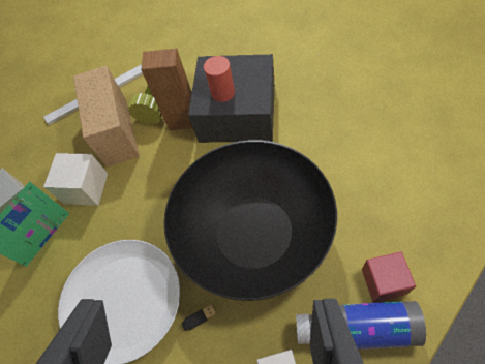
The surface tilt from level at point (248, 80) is 0°.
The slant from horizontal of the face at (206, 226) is 35°.
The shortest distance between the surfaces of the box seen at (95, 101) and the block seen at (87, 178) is 1.0 centimeters.
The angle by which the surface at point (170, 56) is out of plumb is 89°.
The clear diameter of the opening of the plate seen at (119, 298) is 14.1 centimeters.
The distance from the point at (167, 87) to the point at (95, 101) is 10.3 centimeters.
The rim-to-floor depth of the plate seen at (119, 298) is 1.5 centimeters.
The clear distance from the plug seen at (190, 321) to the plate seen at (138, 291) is 1.2 centimeters.
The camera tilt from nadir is 30°.
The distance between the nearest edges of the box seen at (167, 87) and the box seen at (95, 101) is 5.1 centimeters.
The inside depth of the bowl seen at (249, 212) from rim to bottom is 5.9 centimeters.
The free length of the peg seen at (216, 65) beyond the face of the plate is 4.9 centimeters.
